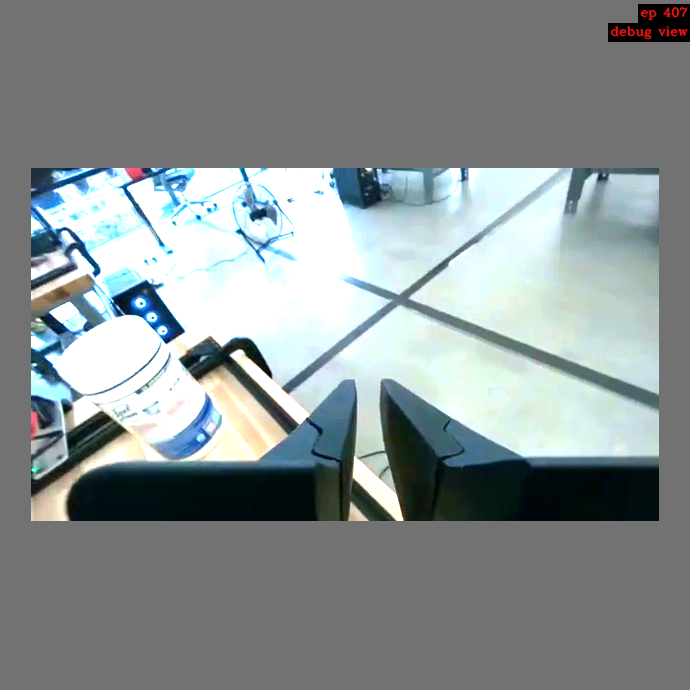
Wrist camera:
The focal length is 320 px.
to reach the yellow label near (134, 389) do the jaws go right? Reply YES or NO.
NO

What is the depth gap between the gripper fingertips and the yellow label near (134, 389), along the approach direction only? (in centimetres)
about 23.6 centimeters

